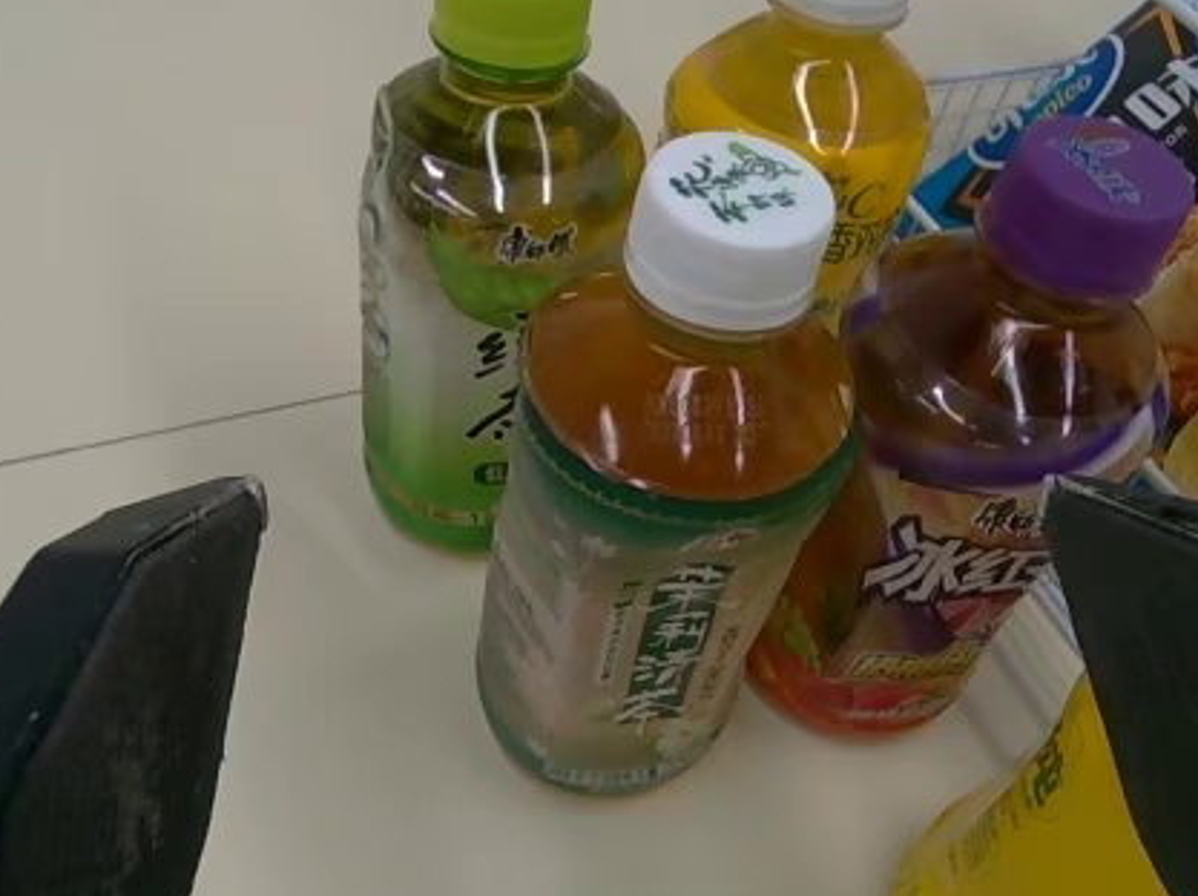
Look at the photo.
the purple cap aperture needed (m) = 0.028
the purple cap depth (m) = 0.175
